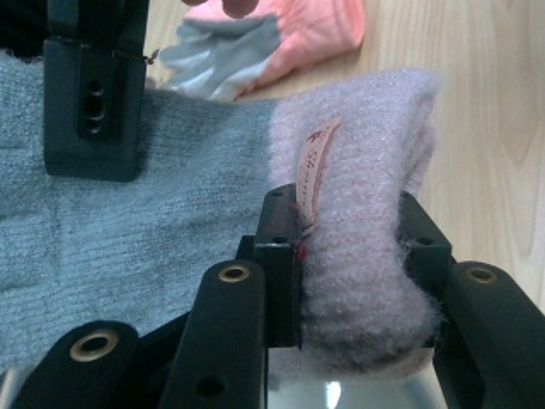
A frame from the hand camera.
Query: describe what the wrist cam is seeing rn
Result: Black gripper fingers are holding the folded end of a fuzzy knit item over a light wood-look surface, with a glove lying behind it and another black gripper at the upper left.
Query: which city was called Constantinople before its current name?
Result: Istanbul was formerly called Constantinople.
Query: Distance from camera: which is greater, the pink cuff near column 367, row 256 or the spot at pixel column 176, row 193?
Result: The more distant is the spot at pixel column 176, row 193.
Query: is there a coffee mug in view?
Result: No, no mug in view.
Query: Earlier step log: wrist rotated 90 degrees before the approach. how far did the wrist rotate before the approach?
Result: 90 degrees
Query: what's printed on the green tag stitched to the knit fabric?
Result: The tag on the knit isn't green, it's pink, and its lettering is too blurry to read.
